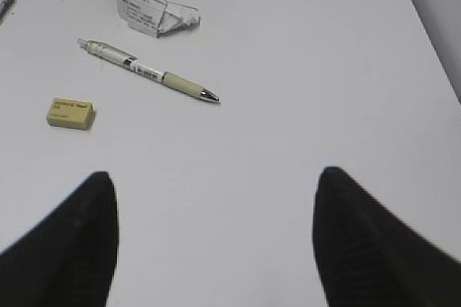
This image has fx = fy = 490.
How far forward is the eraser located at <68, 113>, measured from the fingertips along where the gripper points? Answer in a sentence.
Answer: The gripper's remaining advance to be level with the eraser located at <68, 113> is 26.3 cm.
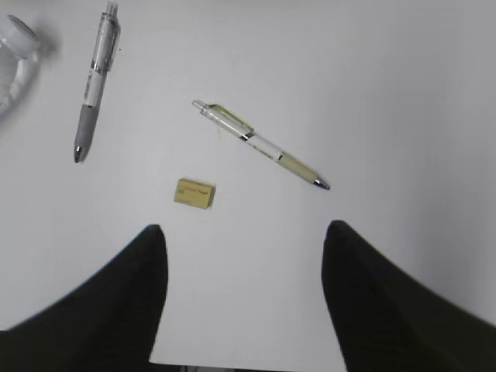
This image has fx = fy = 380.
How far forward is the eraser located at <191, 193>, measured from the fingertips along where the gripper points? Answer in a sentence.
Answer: The gripper's remaining advance to be level with the eraser located at <191, 193> is 21.0 cm.
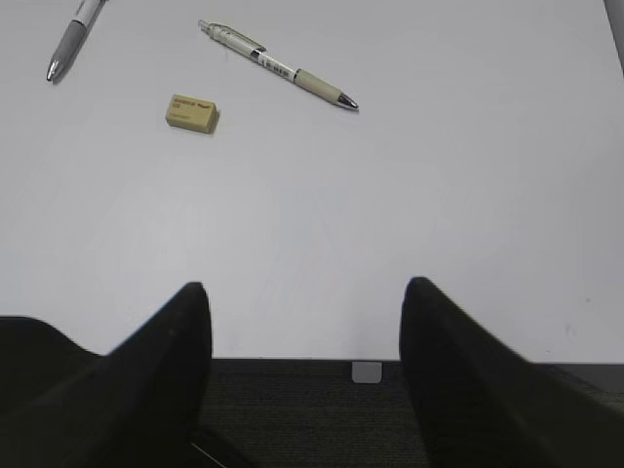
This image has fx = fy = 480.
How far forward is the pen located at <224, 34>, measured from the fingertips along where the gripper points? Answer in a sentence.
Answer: The gripper's remaining advance to be level with the pen located at <224, 34> is 30.7 cm.
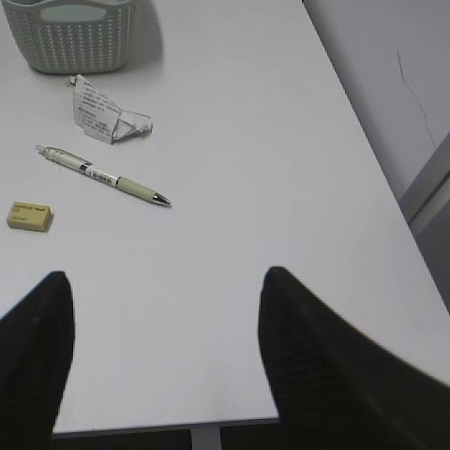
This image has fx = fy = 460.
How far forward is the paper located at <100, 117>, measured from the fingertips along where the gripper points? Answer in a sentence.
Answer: The gripper's remaining advance to be level with the paper located at <100, 117> is 35.7 cm.
